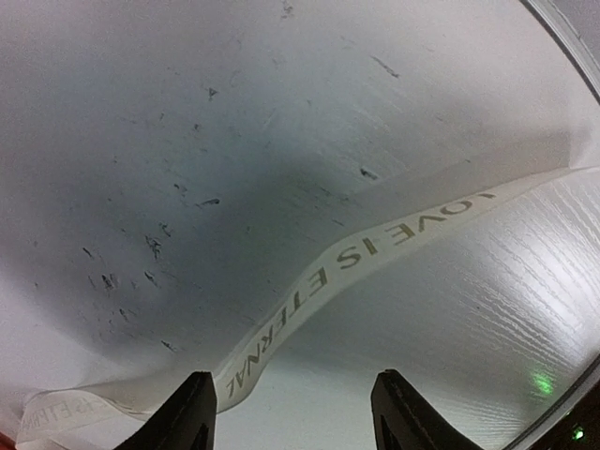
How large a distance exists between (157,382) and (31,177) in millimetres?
97

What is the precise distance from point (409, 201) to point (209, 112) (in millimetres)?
65

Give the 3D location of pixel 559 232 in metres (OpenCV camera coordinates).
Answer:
(0.113, 0.003, 0.105)

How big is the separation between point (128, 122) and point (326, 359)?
10.9 centimetres

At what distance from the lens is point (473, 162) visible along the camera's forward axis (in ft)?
0.303

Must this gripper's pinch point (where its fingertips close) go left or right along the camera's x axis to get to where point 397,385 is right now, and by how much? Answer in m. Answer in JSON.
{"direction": "right", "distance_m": 0.026}

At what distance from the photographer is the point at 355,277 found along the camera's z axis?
0.346 feet

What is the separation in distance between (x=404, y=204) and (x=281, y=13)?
0.067 metres

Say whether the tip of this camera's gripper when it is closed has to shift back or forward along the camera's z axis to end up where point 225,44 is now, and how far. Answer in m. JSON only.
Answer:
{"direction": "back", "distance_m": 0.018}

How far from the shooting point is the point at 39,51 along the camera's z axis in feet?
0.229

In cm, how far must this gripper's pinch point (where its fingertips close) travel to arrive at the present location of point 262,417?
5.7

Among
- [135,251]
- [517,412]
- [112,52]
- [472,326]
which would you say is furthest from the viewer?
[517,412]

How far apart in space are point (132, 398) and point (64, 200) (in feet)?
0.322

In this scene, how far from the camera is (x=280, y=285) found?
105 millimetres

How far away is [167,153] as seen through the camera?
0.283 ft

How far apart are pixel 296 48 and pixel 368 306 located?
8.7 cm

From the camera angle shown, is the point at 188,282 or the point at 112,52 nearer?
the point at 112,52

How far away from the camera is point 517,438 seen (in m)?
0.178

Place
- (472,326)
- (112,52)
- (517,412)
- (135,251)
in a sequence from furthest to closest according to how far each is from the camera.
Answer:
(517,412) → (472,326) → (135,251) → (112,52)

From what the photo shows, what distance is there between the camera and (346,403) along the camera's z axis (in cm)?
13.1

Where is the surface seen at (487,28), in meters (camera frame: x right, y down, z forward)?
(0.061, -0.062, 0.076)

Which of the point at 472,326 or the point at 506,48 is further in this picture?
the point at 472,326

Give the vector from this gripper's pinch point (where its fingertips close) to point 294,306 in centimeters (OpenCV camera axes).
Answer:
(-0.2, -2.4, 1.4)

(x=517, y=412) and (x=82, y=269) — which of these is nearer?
(x=82, y=269)

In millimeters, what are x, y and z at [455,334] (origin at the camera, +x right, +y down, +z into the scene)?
(69, 46, 120)

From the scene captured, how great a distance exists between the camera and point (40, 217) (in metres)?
0.090

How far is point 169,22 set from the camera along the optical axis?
0.072 m
